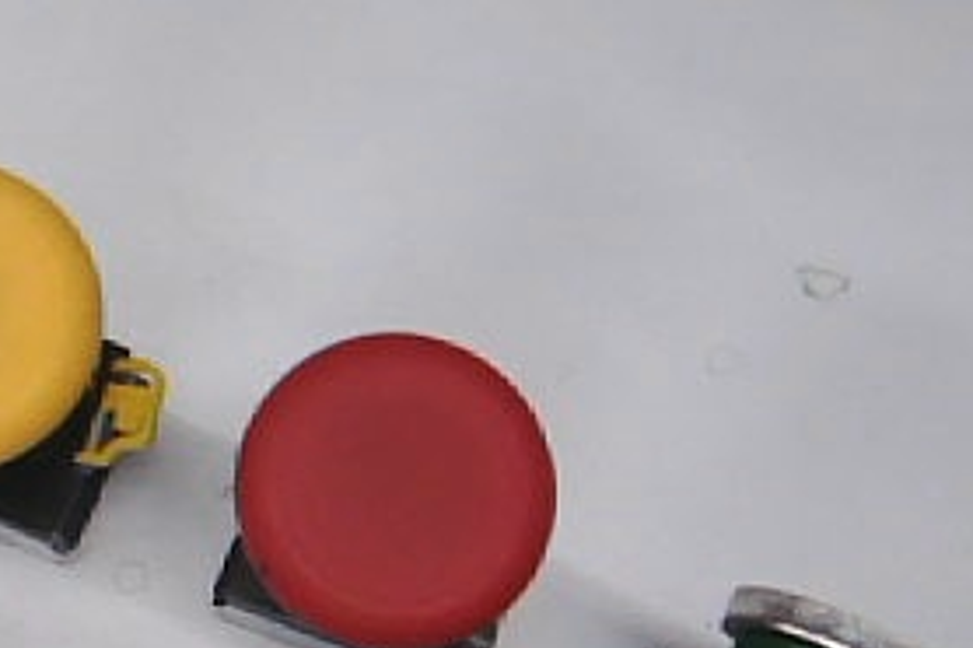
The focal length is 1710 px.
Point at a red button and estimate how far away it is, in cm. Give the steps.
Position in the image: (400, 485)
Edges: (239, 492), (554, 492)
Size in the image = 554 - 239 = 315 px
Physical size: about 3.8 cm
Distance = focal length * physical size / size in the image = 1710 * 3.8 / 315 = 20.6 cm
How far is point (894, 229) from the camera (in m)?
0.306
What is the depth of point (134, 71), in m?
0.288
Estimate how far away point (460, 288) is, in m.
0.289
